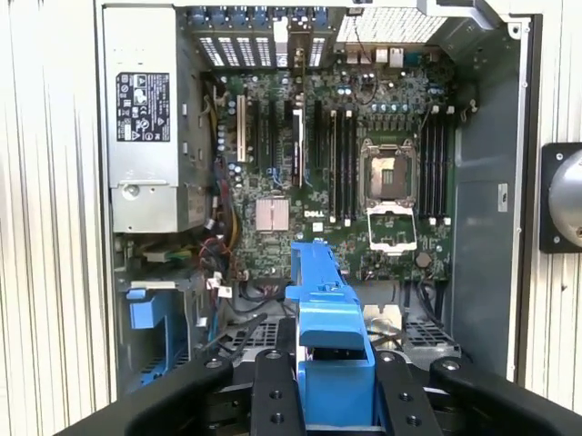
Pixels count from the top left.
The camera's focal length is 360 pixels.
In this shot, the vertical image direction of the motherboard located at (336, 153) with respect to the blue bracket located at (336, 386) is up.
toward the motherboard located at (336, 153), the camera-relative depth direction for the blue bracket: farther
